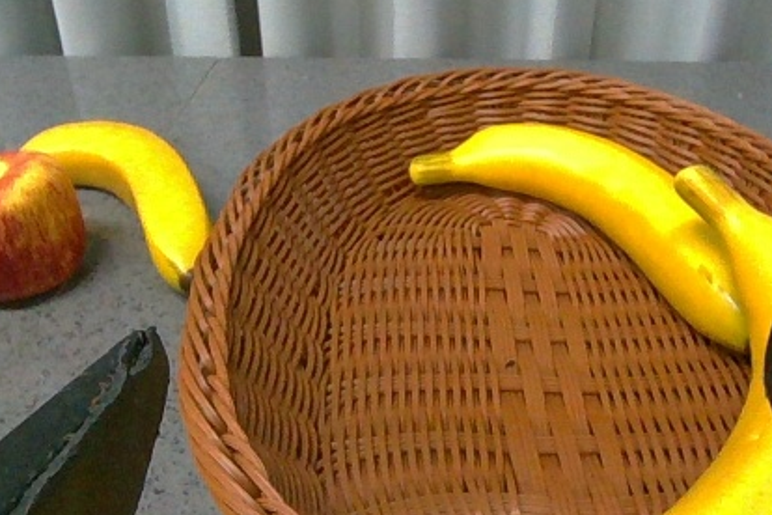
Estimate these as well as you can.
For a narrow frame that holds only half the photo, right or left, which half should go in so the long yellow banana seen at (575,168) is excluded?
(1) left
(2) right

1

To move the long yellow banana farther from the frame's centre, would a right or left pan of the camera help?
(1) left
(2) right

1

